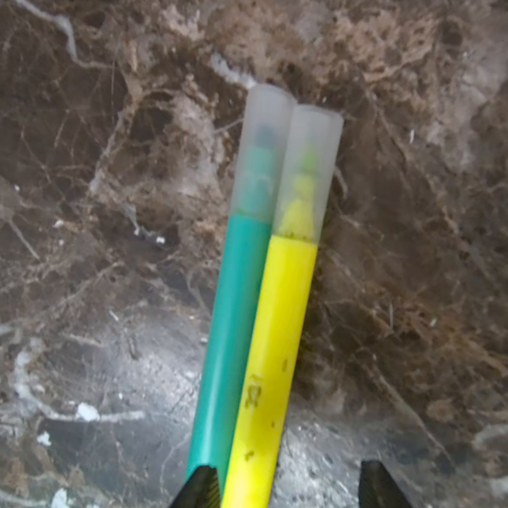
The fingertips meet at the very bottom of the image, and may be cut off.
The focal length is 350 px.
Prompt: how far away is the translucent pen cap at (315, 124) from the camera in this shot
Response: 4.0 in

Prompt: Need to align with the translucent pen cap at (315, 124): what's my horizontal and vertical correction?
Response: 0.3 in right, 3.2 in up

